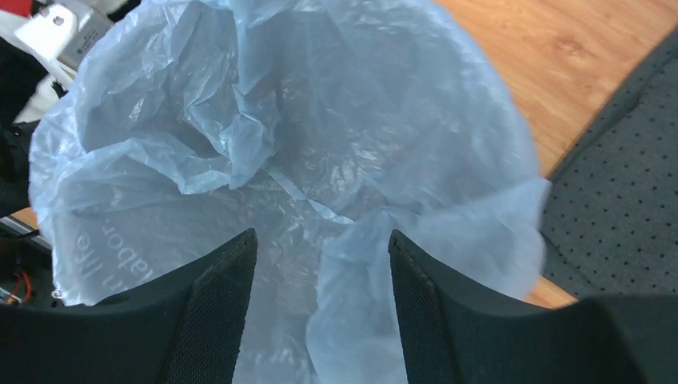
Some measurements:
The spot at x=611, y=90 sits 17.0 inches from the camera.
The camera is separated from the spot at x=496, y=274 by 7.1 inches.
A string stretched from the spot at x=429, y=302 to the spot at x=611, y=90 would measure 19.7 inches.
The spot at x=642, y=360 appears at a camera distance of 1.2 inches.
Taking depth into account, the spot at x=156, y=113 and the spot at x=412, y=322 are 7.5 inches apart.
